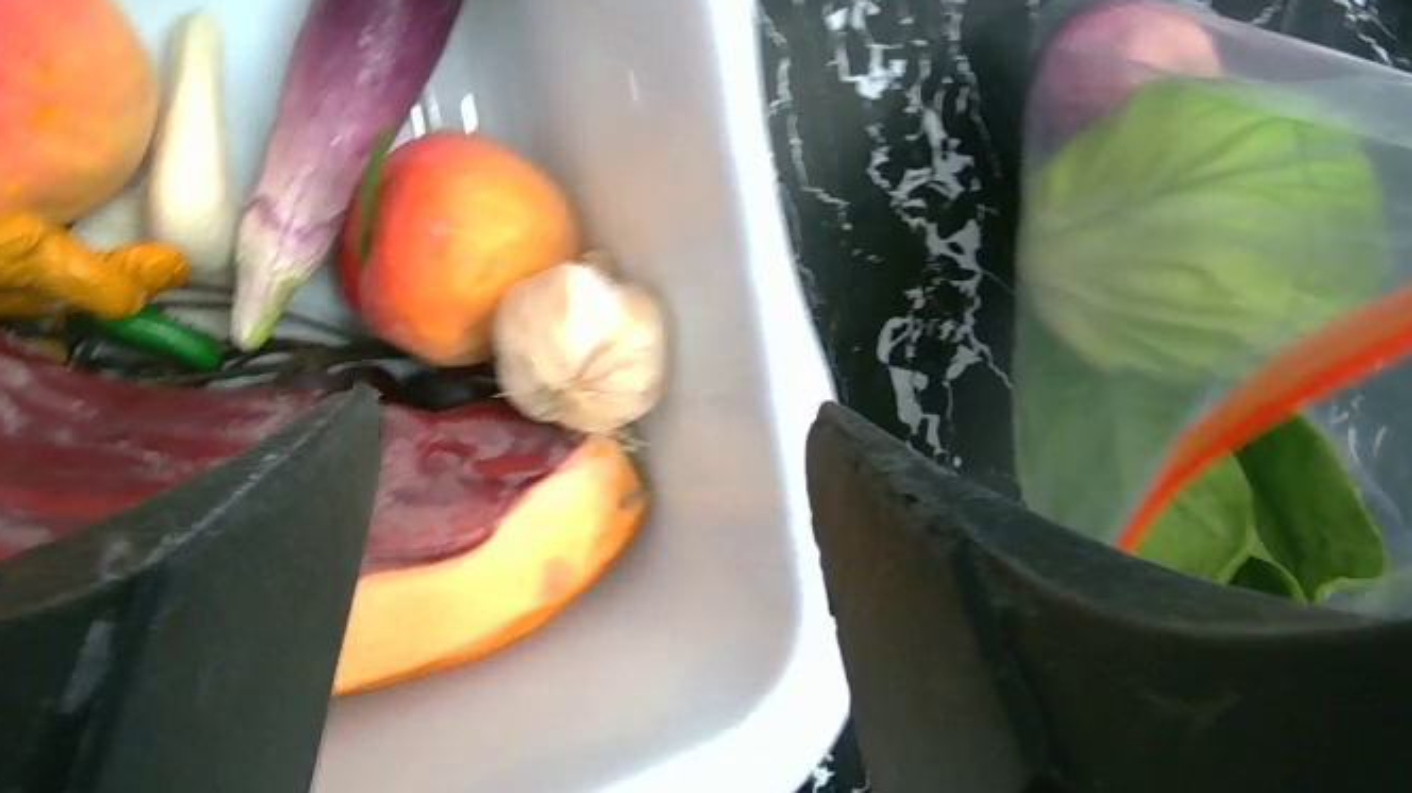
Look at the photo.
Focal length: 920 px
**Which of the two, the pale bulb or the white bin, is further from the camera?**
the pale bulb

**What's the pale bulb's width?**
About 4.6 cm.

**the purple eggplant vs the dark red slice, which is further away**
The more distant is the purple eggplant.

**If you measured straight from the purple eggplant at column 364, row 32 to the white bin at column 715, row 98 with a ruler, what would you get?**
I'd say 12.2 cm.

